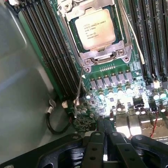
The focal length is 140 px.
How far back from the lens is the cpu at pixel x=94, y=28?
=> 164 mm or so.
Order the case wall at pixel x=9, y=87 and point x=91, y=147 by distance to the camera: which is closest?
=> Point x=91, y=147 is in front.
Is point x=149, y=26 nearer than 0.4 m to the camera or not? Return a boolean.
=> true
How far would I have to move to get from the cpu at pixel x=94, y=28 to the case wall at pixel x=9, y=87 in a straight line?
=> I get 116 mm.
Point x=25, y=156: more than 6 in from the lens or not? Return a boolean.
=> false
